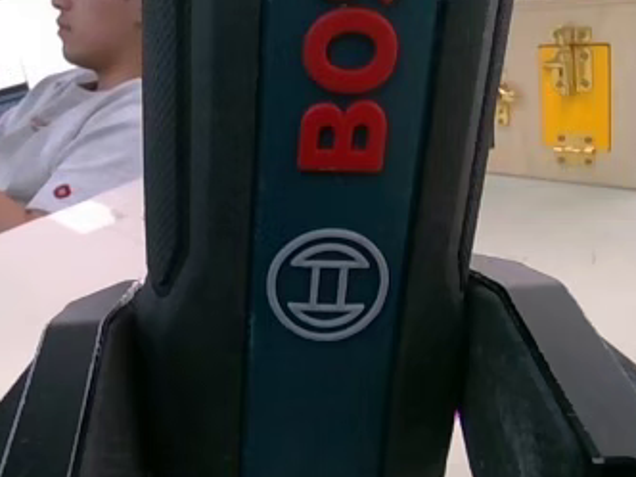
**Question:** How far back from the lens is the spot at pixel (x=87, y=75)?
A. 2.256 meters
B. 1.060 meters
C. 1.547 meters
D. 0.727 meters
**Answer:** B

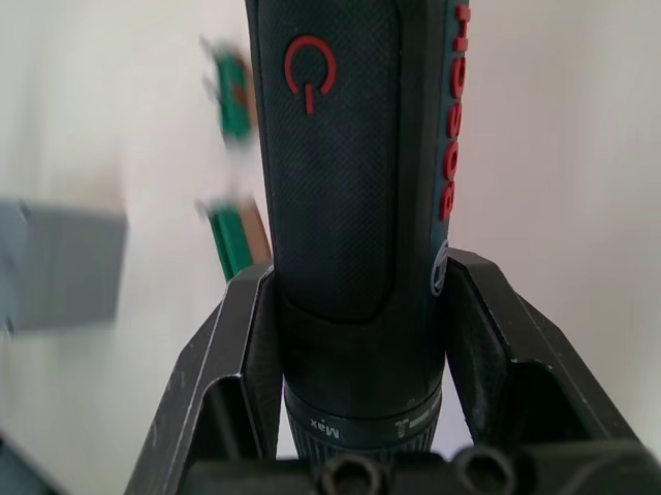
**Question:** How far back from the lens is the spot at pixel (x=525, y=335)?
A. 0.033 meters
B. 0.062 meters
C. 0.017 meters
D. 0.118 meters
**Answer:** B

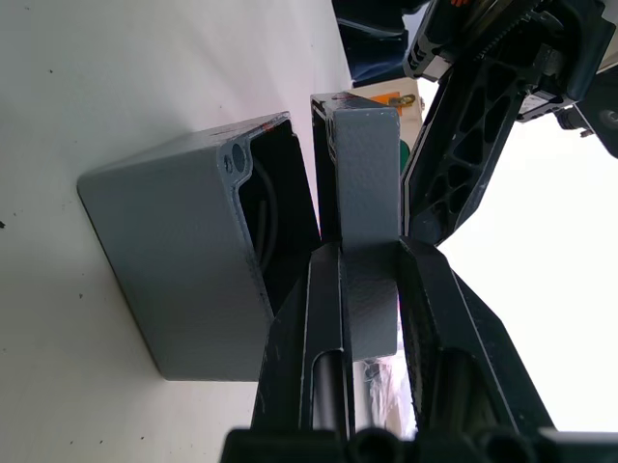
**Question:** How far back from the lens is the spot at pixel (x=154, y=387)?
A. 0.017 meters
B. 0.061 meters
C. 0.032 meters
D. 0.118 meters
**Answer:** D

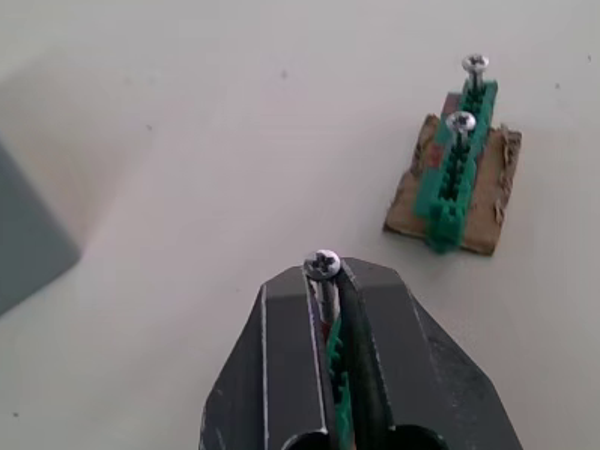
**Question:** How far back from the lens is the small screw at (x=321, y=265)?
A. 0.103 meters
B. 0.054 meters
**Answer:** A

